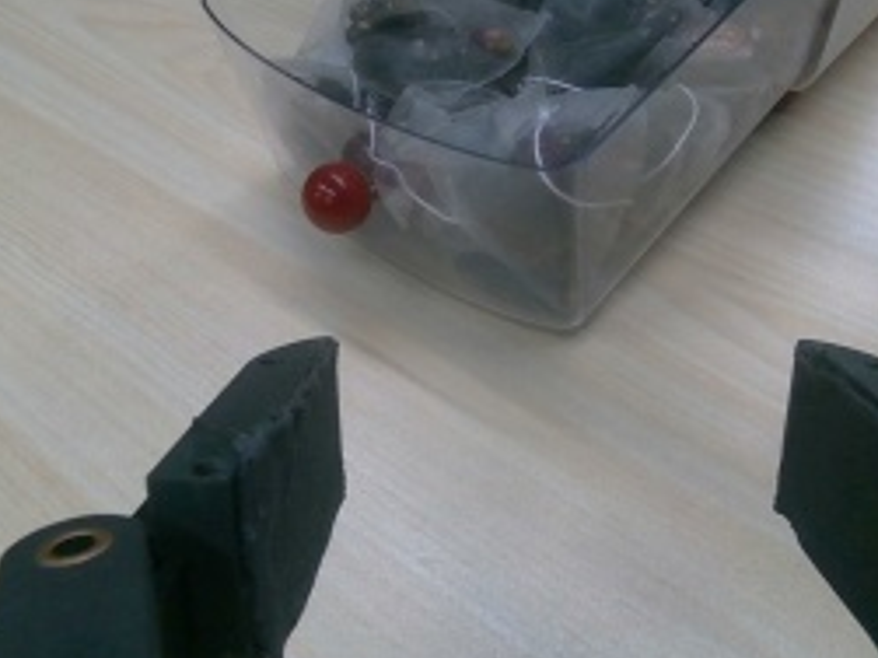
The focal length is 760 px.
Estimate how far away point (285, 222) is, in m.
0.23
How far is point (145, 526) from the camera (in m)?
0.07
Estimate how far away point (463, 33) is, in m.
0.21
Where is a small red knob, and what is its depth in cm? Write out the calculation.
Location: (337, 194)
Edge pixels: (302, 197), (372, 197)
Span in the image = 372 - 302 = 70 px
Real span ~ 1.7 cm
Distance = focal length * real span / span in the image = 760 * 1.7 / 70 = 18.5 cm
